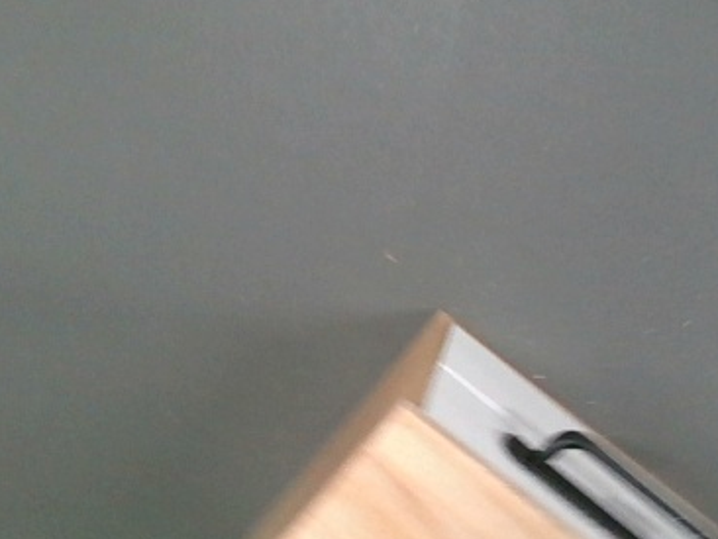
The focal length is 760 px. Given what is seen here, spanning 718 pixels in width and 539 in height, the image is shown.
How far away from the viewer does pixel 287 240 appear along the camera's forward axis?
0.596 m

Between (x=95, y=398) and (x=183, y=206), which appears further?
(x=95, y=398)

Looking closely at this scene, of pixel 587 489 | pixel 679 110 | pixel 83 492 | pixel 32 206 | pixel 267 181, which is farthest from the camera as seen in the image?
pixel 83 492

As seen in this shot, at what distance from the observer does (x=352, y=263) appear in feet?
1.931

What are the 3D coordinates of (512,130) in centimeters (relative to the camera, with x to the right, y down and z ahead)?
(11.2, -10.1, 54.6)

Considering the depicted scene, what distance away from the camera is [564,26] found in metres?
0.527

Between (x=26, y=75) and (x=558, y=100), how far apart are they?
39.7cm

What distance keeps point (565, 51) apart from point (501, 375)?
234 millimetres

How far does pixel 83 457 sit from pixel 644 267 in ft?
1.595

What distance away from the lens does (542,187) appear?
1.803 feet

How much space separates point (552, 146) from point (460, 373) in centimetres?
18.5

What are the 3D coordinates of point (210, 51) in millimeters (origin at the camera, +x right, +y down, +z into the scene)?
(-106, -158, 581)

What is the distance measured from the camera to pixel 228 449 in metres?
0.639

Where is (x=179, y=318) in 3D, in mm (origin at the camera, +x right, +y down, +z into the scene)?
(-140, 40, 625)

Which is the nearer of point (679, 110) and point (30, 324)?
point (679, 110)

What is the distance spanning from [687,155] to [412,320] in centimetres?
23.7

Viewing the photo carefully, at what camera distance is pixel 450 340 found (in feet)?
1.739

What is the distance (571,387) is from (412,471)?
236mm

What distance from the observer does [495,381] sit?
51.6 centimetres

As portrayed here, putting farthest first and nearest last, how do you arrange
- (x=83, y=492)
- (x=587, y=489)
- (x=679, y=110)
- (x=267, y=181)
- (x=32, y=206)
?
(x=83, y=492) > (x=32, y=206) > (x=267, y=181) > (x=679, y=110) > (x=587, y=489)

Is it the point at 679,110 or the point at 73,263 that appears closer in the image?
the point at 679,110

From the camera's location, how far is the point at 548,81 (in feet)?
1.757

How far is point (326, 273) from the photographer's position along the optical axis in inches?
23.38
